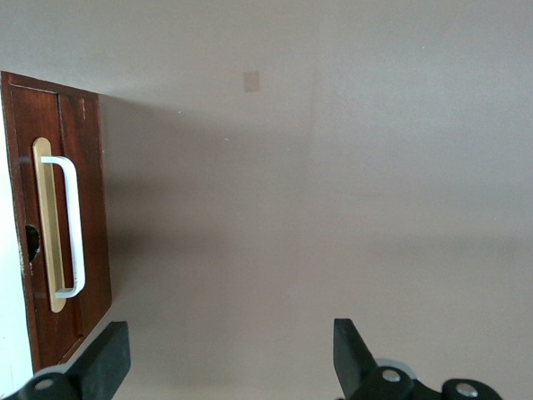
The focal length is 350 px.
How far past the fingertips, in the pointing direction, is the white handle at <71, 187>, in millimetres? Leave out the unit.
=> 243
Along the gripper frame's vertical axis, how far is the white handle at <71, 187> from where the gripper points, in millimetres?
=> up by 24
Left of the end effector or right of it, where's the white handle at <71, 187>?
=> left
